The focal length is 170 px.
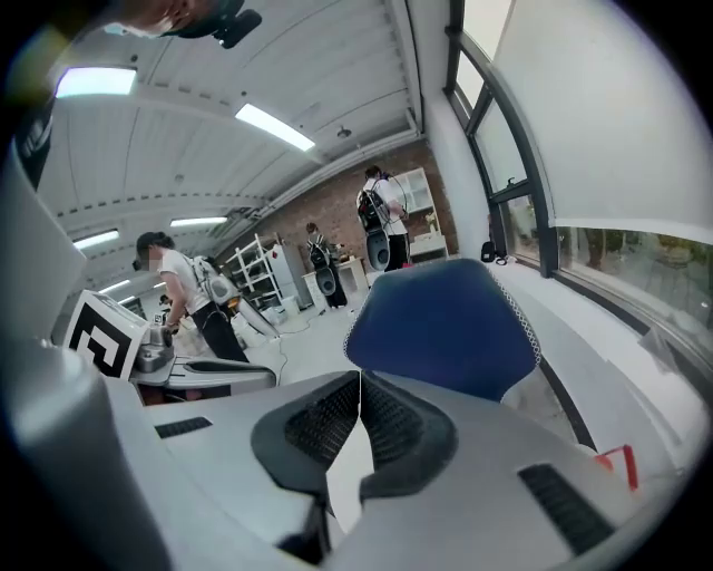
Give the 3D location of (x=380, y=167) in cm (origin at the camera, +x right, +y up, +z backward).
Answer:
(38.9, 237.8, -295.3)

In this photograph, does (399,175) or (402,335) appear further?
(399,175)

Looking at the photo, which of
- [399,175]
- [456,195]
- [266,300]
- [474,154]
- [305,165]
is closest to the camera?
[474,154]

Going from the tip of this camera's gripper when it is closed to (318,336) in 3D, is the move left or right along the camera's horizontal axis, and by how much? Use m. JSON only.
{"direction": "left", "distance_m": 0.607}

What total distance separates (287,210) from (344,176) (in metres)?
1.653

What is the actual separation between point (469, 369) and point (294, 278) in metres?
3.846

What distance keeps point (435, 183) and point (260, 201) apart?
4.055 m

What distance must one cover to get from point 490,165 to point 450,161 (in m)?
0.593

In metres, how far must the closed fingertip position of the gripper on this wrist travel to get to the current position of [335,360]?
1.712

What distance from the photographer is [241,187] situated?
288.5 cm

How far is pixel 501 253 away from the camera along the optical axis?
5.306 feet

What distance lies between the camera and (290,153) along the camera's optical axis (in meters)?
2.483

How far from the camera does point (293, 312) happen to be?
3.600 meters

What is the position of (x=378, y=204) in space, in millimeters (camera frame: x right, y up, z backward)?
(186, 886, -1705)

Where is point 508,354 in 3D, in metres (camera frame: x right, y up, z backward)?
(0.299, -0.136, -0.265)

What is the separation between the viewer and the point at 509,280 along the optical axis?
1.130 metres

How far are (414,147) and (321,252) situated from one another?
8.895 feet

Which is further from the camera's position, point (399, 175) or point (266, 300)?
point (266, 300)

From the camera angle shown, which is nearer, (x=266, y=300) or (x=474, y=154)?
(x=474, y=154)

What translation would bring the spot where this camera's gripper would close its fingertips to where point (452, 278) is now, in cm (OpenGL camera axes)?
(21.7, 7.3, -25.2)

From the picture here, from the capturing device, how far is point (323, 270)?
9.624ft

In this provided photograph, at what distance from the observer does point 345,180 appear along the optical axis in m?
3.225

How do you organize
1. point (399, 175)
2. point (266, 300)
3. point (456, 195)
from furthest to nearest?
1. point (266, 300)
2. point (399, 175)
3. point (456, 195)

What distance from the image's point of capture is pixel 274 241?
4.099 metres

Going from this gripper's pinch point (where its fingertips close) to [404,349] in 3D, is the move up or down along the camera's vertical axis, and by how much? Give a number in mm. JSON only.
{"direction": "down", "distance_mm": 107}

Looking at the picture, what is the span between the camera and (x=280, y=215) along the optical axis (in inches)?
155.19

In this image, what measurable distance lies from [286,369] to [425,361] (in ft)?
5.958
